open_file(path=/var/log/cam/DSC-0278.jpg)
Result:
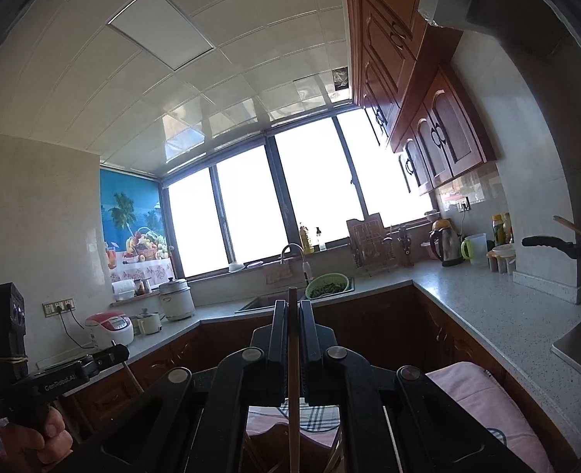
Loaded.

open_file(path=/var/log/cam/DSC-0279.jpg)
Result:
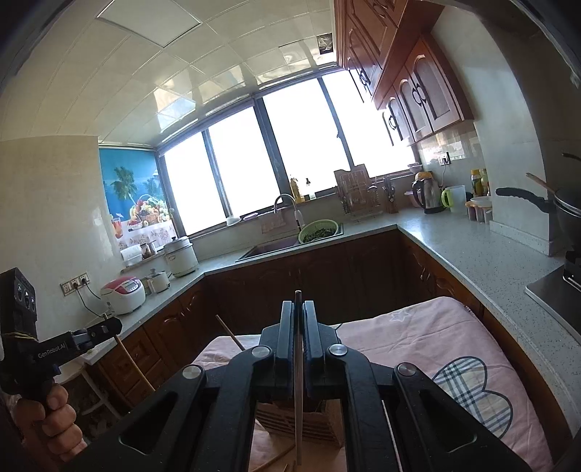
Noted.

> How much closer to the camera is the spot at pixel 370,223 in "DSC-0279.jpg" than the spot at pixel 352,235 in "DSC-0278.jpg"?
0.25 m
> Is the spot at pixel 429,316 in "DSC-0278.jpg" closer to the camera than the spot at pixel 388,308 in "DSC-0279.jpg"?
yep
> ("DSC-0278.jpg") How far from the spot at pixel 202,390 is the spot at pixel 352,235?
about 1.61 m
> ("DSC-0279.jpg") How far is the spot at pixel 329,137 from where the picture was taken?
about 1.70 m
